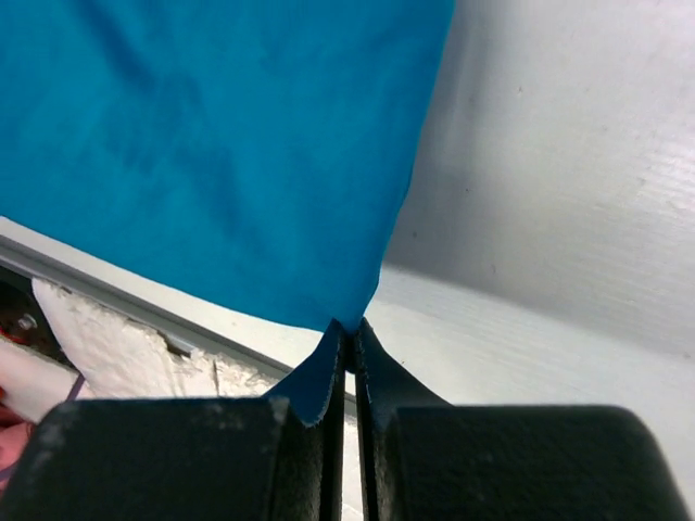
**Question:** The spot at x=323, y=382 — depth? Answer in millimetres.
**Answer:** 90 mm.

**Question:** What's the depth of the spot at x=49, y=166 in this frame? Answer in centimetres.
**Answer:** 20.2 cm.

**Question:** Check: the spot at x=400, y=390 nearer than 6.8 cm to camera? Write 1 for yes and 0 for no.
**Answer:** 0

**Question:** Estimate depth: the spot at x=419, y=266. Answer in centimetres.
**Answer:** 17.4 cm.

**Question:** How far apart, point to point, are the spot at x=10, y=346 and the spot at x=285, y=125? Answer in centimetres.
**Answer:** 43.3 cm.

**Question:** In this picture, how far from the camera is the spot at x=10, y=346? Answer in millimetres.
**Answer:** 416 mm.

